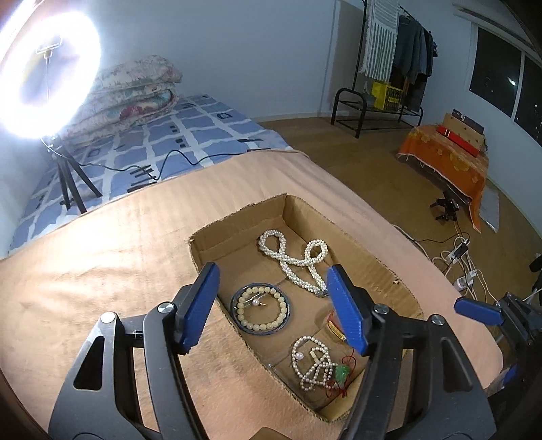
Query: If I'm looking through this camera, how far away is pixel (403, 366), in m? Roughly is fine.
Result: 0.18 metres.
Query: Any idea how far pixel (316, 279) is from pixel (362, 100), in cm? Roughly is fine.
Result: 164 centimetres.
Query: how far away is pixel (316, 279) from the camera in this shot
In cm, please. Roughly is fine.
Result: 27 centimetres.
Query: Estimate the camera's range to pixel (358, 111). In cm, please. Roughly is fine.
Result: 204 centimetres.
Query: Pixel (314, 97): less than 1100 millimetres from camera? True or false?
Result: False.
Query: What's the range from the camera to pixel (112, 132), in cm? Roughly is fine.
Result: 69 centimetres.
